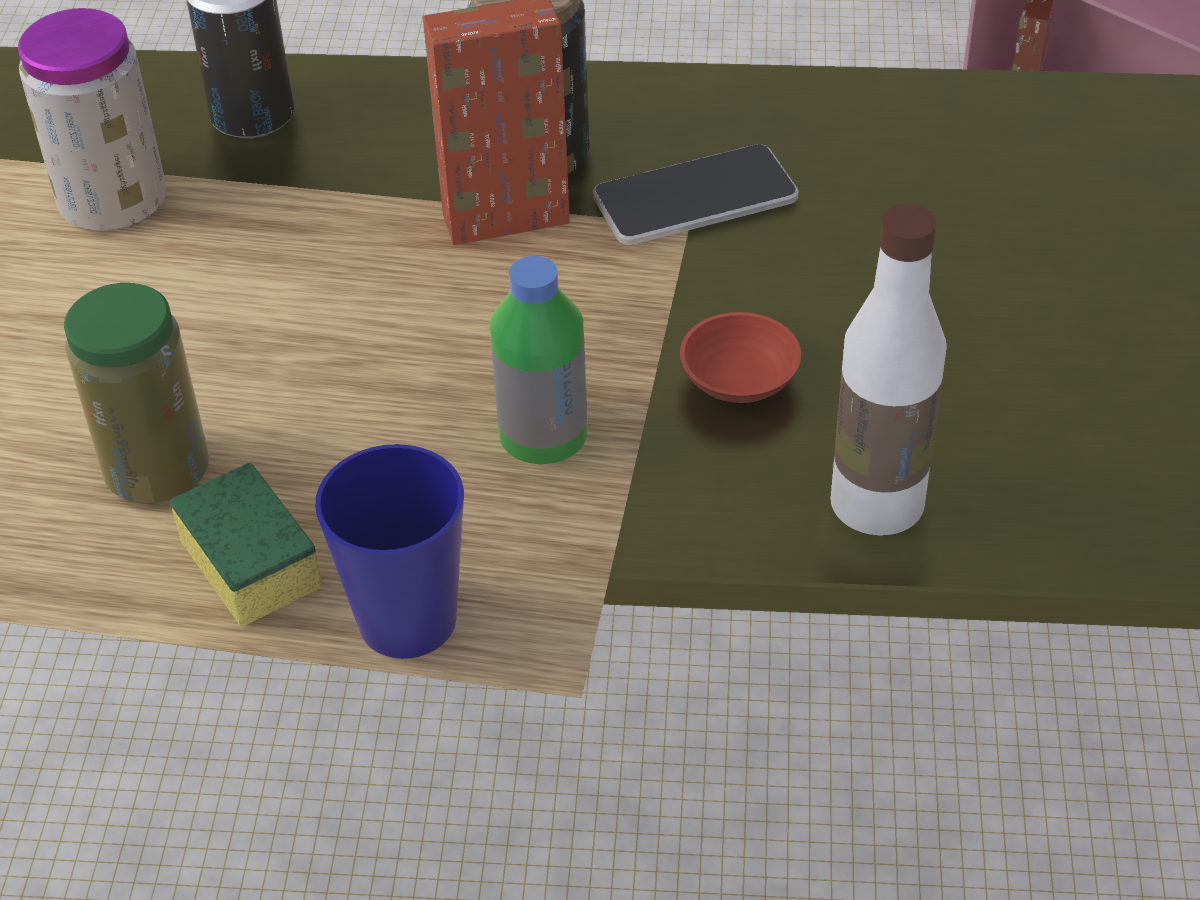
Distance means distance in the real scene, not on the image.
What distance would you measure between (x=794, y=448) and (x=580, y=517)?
0.152 metres

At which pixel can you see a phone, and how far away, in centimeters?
(694, 194), 149.3 centimeters

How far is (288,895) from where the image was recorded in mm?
2112

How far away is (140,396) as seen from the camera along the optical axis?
4.026ft

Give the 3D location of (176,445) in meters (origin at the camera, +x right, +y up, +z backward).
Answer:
(-0.267, 0.003, -1.269)

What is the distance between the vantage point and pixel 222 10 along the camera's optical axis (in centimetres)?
147.9

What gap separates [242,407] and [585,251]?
27.9 centimetres

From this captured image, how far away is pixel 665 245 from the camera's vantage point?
4.811 ft

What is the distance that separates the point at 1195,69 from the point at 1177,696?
1.061 metres

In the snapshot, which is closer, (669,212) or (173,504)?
(173,504)

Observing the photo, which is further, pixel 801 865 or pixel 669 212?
pixel 801 865

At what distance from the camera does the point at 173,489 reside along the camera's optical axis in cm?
129.1

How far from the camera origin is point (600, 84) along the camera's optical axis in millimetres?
1605

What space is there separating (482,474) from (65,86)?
1.337 ft

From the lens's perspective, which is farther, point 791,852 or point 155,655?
point 155,655

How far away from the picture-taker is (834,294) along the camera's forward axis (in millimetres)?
1426

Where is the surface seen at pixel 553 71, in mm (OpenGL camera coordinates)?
(-32, 261, -1385)

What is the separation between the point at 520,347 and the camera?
124.6 cm
